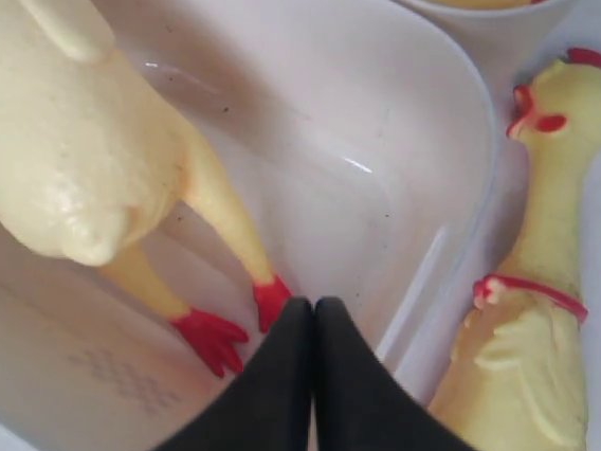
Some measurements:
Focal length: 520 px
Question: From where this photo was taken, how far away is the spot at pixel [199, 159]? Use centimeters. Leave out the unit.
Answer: 22.8

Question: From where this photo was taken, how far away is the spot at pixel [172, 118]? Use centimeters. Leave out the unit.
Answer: 22.0

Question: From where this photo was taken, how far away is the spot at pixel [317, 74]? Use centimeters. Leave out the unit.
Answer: 23.9

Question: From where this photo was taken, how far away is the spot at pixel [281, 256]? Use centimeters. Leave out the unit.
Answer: 30.8

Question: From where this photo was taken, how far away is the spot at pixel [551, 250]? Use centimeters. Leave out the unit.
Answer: 24.2

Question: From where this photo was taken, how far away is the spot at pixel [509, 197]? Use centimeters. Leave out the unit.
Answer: 30.0

